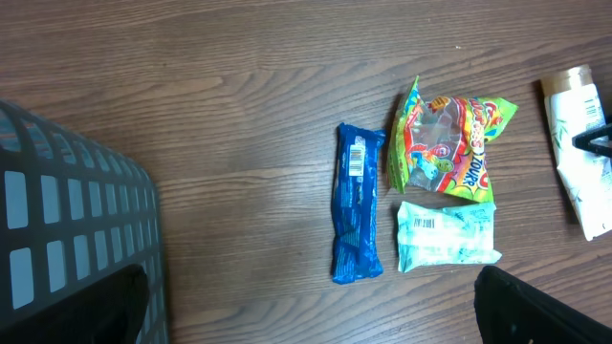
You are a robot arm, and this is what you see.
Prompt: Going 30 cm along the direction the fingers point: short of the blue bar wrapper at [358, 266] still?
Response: nope

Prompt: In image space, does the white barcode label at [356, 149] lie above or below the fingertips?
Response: above

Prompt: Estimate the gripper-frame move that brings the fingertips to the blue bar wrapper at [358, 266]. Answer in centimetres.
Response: right 5.8 cm, down 17.9 cm and forward 20.1 cm

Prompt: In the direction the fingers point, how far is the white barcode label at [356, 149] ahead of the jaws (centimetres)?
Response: 26.7 cm

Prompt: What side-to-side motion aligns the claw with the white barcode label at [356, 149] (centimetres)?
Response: right 5.7 cm

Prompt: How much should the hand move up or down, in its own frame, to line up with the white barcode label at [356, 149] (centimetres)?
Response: down 6.3 cm

